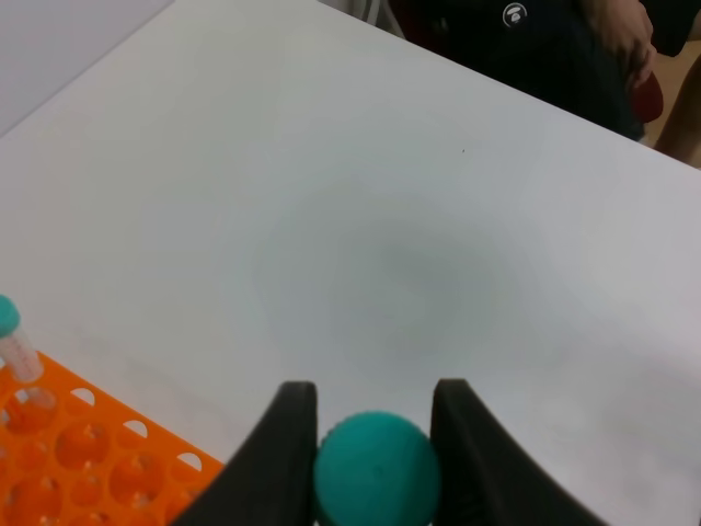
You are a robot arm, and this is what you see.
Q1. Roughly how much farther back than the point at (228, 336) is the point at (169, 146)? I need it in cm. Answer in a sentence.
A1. The distance from the camera to the point at (169, 146) exceeds that to the point at (228, 336) by 9.6 cm.

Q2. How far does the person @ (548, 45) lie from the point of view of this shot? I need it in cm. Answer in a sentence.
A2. Looking through the camera, the person @ (548, 45) is about 96.0 cm away.

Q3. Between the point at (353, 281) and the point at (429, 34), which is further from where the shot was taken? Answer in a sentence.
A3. Ranking the point at (429, 34) and the point at (353, 281) by depth, the farther comes out as the point at (429, 34).

